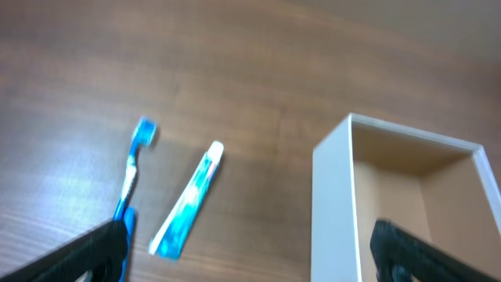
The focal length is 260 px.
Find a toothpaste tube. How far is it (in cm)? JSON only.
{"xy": [167, 242], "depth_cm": 28.3}
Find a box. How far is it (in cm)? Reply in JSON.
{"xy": [404, 175], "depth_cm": 39.7}
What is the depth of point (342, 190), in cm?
26.8
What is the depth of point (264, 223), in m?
0.32
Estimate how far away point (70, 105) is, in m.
0.34
